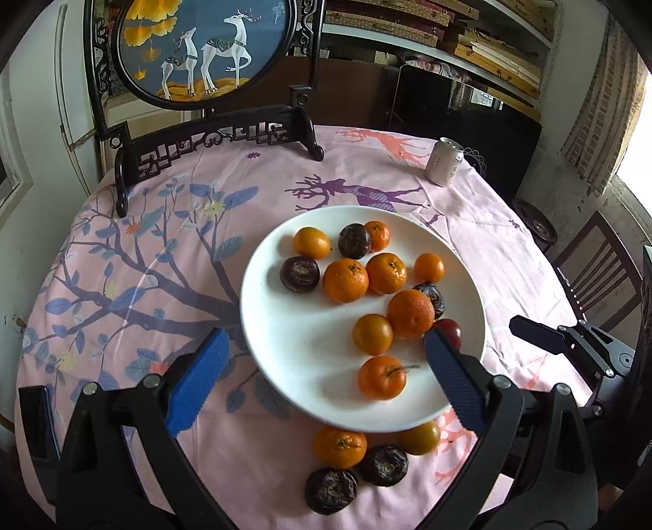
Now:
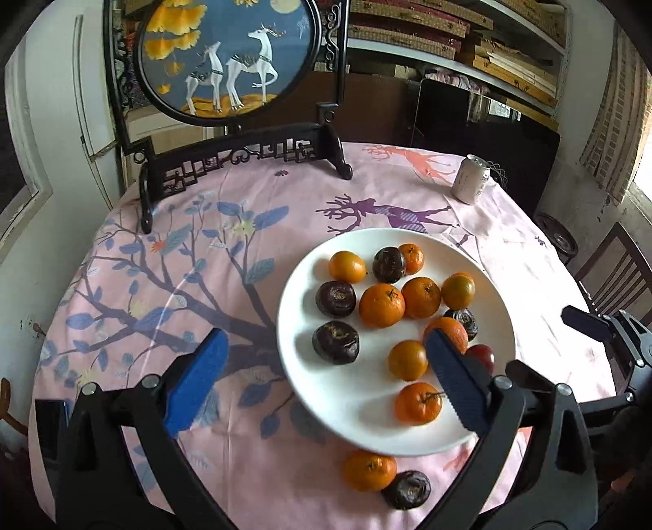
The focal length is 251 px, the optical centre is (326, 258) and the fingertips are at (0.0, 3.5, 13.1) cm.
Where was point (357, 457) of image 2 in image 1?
[326, 434]
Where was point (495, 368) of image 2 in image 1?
[462, 345]
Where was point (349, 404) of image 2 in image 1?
[313, 379]
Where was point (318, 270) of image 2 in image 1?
[283, 246]
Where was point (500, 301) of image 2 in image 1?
[469, 279]
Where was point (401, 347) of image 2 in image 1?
[364, 321]
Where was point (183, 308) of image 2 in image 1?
[154, 287]
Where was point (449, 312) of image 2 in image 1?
[415, 288]
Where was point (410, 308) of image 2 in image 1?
[374, 282]
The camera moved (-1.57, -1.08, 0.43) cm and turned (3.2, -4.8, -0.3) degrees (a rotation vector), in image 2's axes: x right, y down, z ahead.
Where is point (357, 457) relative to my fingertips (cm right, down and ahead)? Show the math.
Match in image 1: (326, 434)
Lens distortion: too large to triangulate
Estimated depth ≈ 14.3 cm
Right of the camera ≈ 2.4 cm
Down from the camera ≈ 15.0 cm
Offset = (right, down, depth) − fingertips = (2.4, 15.0, 14.3) − (0.0, 3.5, 13.1) = (2.4, 11.5, 1.2) cm
Would the fingertips close on that exact spot? no
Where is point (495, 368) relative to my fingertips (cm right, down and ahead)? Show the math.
Match in image 1: (462, 345)
Lens distortion: too large to triangulate
Estimated depth ≈ 19.9 cm
Right of the camera ≈ 17.7 cm
Down from the camera ≈ 11.5 cm
Offset = (right, down, depth) − fingertips = (17.7, 11.5, 19.9) − (0.0, 3.5, 13.1) = (17.7, 8.0, 6.8) cm
Would the fingertips close on that exact spot? no
